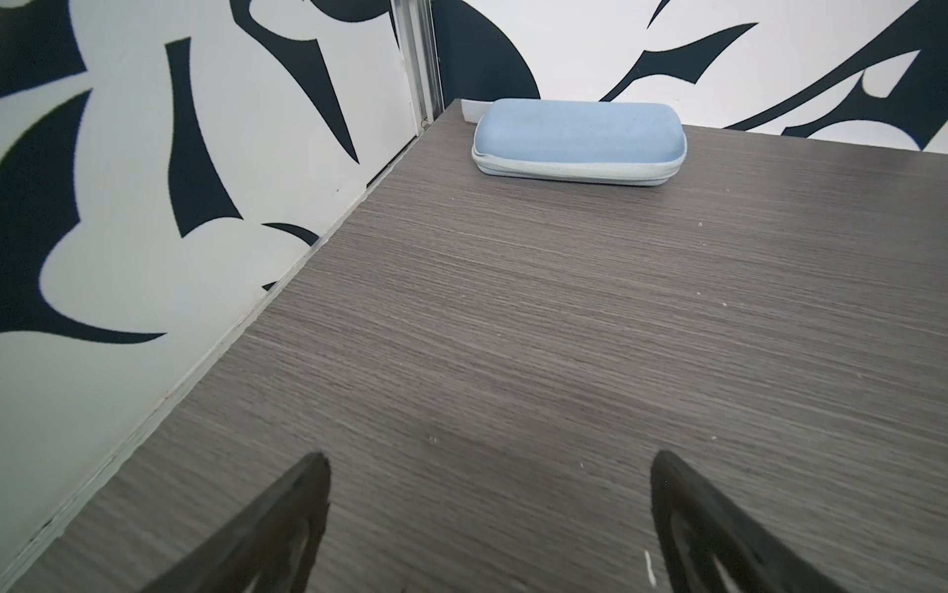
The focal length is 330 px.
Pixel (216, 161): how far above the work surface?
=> About 2.2 inches
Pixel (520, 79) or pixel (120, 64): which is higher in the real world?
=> Pixel (120, 64)
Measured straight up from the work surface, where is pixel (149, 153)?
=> About 3.0 inches
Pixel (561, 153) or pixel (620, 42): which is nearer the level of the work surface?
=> Pixel (561, 153)
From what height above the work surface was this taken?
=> About 6.4 inches
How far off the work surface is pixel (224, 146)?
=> About 2.4 inches
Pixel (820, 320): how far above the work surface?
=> About 0.0 inches
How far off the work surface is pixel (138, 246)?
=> About 1.6 inches
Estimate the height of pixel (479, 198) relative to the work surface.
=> About 0.0 inches
